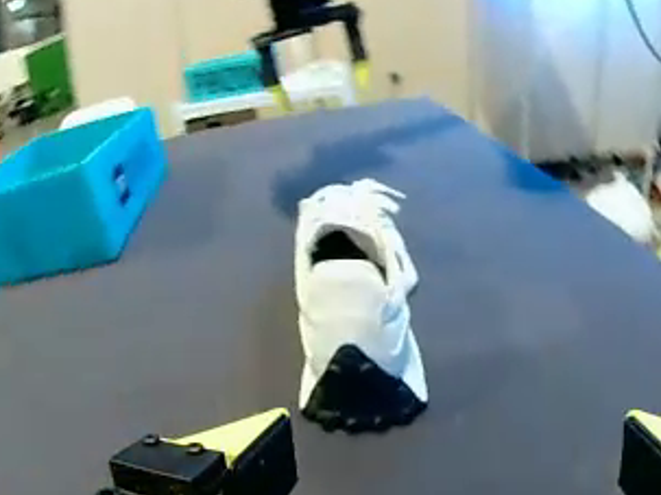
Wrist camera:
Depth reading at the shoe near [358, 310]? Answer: ~267 millimetres
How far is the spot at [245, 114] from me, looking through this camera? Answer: ~1956 millimetres
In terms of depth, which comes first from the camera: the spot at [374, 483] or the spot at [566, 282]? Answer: The spot at [374, 483]
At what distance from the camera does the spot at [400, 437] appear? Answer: ~294 millimetres
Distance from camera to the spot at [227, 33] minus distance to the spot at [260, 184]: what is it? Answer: ~1534 millimetres
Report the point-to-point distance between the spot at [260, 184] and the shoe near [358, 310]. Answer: ~522 millimetres
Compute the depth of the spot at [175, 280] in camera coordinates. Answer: ~523 millimetres
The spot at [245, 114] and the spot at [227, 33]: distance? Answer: ~684 millimetres
